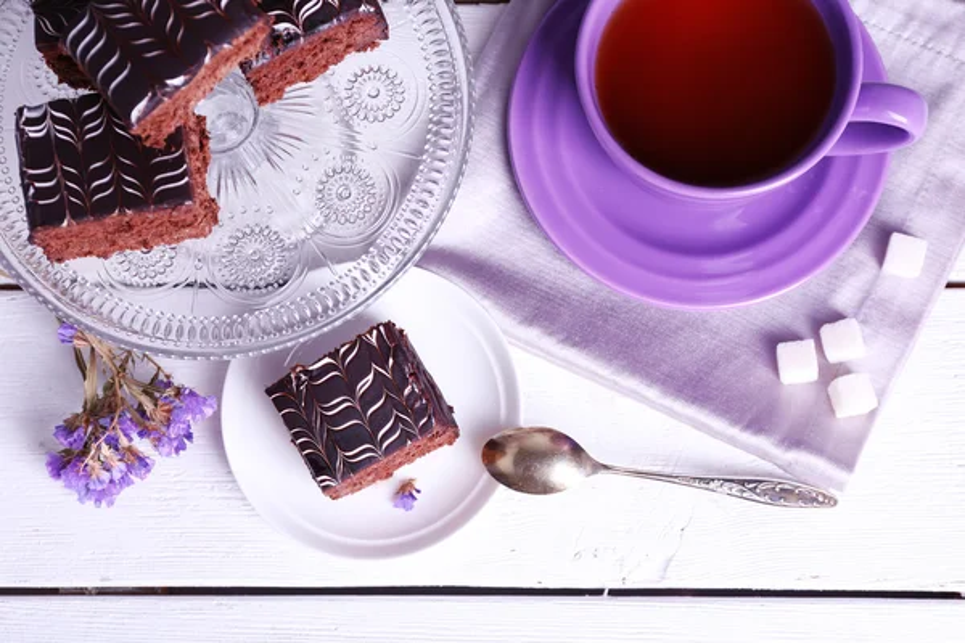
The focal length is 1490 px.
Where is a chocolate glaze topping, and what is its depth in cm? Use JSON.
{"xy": [359, 404], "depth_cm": 54.5}
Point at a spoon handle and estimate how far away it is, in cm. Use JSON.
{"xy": [743, 487], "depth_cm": 56.3}
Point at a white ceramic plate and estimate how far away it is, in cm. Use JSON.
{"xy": [438, 473], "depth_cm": 56.3}
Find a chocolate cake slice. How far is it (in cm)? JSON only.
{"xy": [108, 182], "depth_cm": 49.3}
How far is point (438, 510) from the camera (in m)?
0.56
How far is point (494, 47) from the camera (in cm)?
56.1
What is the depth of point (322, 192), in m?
0.51
